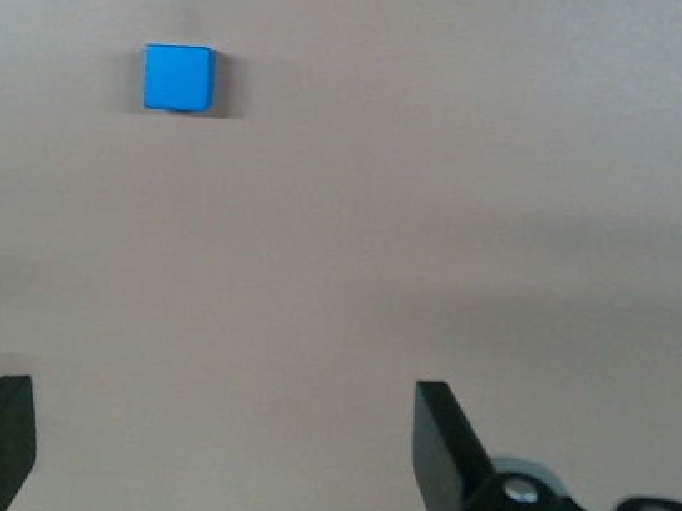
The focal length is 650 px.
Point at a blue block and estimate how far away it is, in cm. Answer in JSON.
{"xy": [178, 70], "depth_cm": 49.2}
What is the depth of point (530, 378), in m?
0.57
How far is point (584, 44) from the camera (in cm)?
52.5
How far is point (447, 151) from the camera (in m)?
0.54
